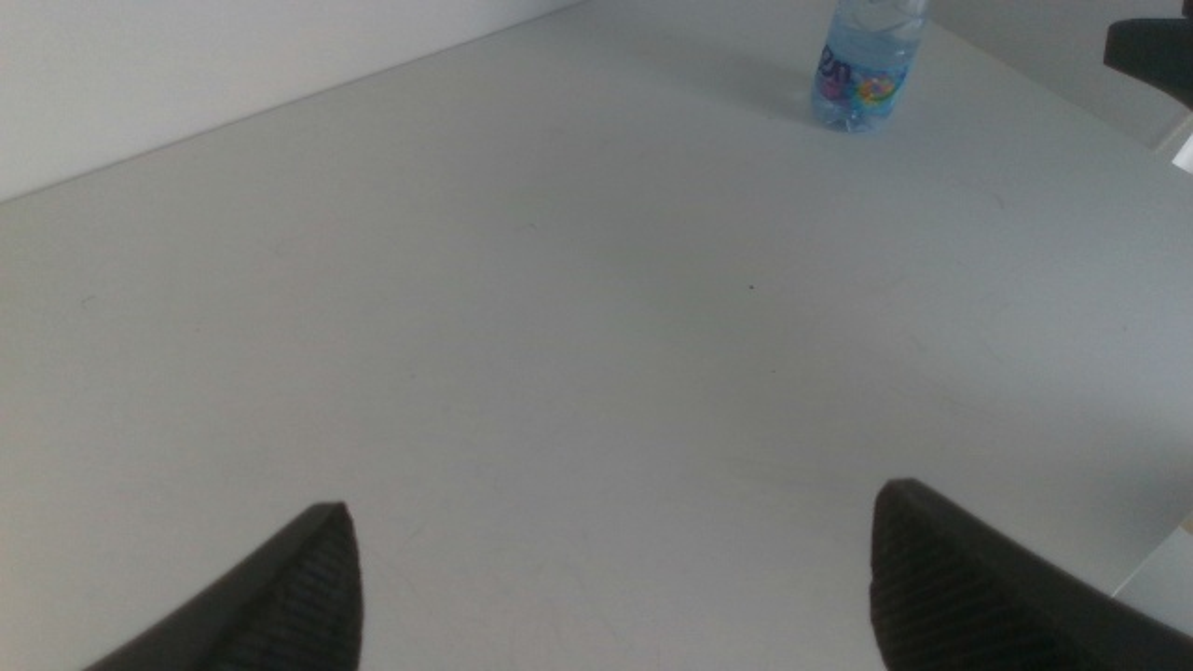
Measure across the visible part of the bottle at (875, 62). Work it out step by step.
True span ≈ 6.3 cm
Opposite edges: (825, 47), (907, 73)
Span in pixels = √((907 - 825)² + (73 - 47)²) = 86 px
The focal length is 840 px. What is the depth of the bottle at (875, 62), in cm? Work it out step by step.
Depth = focal length · true span / span in pixels = 840 · 6.3 / 86 = 61.5 cm
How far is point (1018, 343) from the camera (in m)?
0.536
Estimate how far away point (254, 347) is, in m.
0.509
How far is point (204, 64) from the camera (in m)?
0.604
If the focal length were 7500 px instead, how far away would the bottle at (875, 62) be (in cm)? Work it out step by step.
Depth = focal length · true span / span in pixels = 7500 · 6.3 / 86 = 549.4 cm
